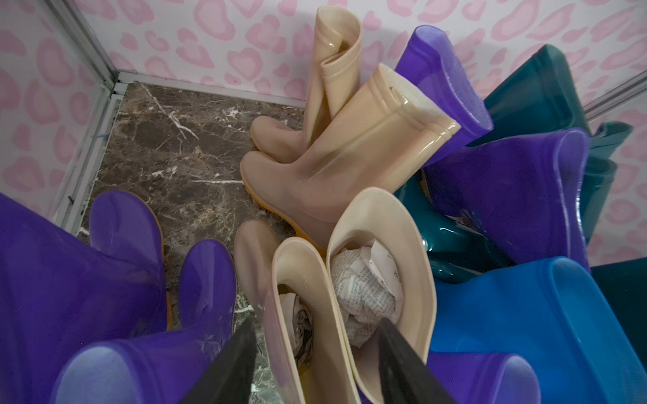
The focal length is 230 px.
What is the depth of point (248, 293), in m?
0.373
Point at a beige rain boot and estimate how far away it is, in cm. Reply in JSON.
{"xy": [376, 216], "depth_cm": 22.0}
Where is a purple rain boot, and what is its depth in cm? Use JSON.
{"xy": [430, 66], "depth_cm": 29.7}
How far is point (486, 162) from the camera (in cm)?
30.2
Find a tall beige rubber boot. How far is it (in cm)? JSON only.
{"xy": [389, 128], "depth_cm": 28.4}
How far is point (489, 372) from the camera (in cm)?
17.7
